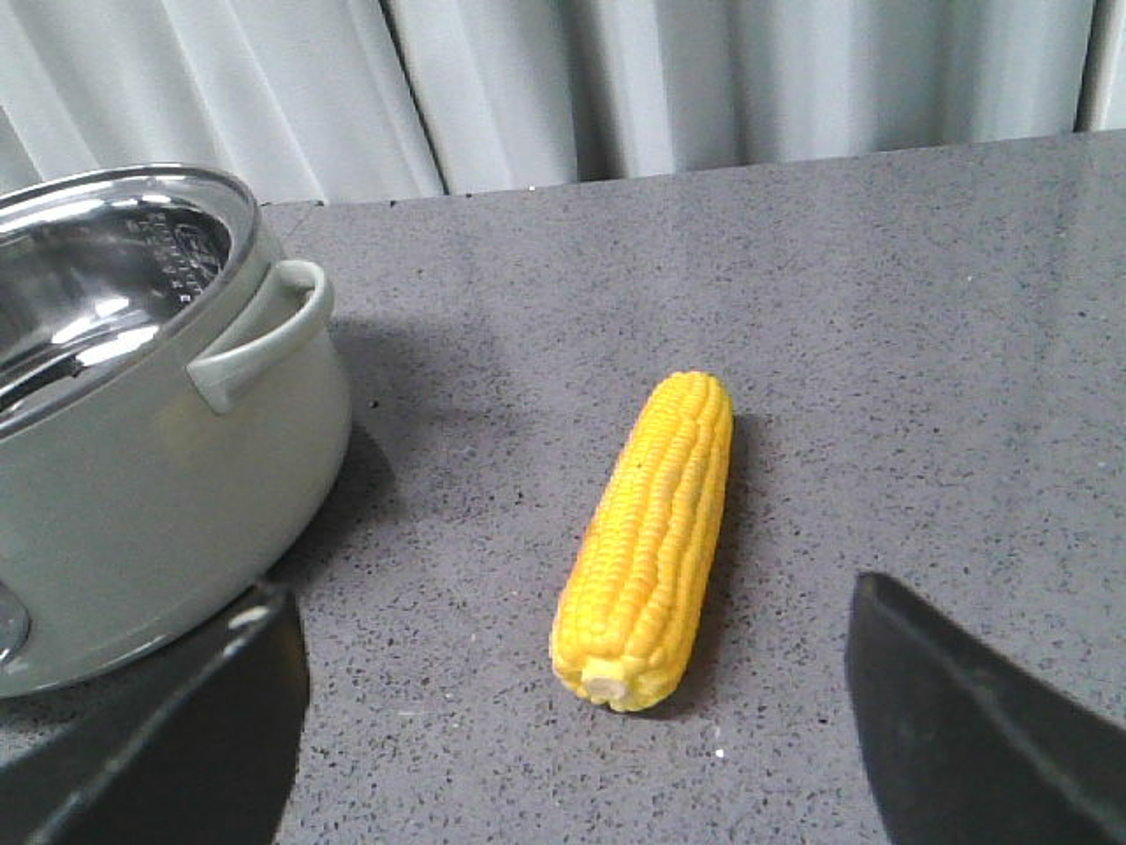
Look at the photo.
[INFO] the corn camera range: 0.311 m.
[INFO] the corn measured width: 0.049 m.
